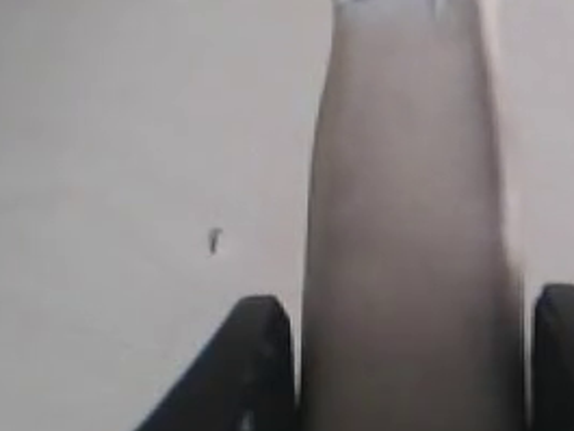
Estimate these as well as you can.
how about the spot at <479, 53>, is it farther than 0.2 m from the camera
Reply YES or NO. NO
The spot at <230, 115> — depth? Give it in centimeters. 20.1 cm
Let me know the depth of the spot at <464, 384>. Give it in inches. 3.8 in
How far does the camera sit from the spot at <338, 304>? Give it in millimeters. 100 mm
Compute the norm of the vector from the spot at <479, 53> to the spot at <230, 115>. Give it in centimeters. 10.2 cm
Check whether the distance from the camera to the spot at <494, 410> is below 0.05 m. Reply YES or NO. NO
